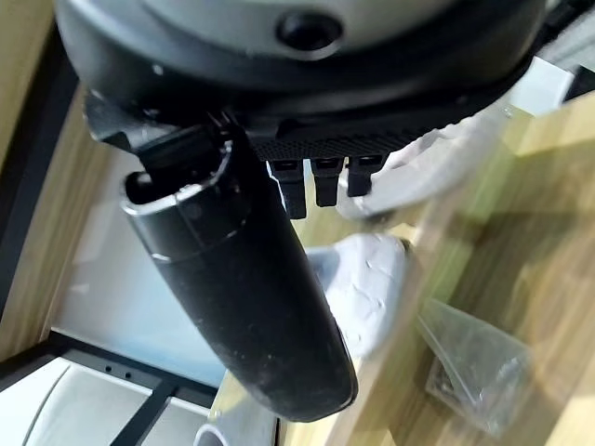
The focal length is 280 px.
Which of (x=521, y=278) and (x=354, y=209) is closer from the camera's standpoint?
(x=521, y=278)

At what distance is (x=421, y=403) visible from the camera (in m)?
0.186

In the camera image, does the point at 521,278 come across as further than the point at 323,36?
Yes

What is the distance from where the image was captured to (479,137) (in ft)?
0.500

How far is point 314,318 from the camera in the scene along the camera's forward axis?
2.94 inches

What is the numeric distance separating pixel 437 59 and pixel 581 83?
24.5cm

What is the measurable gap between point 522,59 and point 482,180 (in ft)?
0.531

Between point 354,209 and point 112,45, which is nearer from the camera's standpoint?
point 112,45

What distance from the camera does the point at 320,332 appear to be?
0.077 m

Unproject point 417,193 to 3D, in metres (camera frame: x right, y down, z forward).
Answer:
(0.074, -0.023, 0.171)

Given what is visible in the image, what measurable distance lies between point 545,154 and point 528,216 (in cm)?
4.0

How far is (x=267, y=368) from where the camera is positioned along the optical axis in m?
0.078

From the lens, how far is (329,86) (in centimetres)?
4.8

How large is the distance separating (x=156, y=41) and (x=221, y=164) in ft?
0.070

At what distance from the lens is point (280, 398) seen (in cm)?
8.5

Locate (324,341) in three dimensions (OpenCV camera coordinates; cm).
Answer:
(0.8, 3.1, 7.9)

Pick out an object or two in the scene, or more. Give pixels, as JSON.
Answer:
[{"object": "small crumpled clear plastic bag", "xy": [473, 368]}]

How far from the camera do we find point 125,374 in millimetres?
624
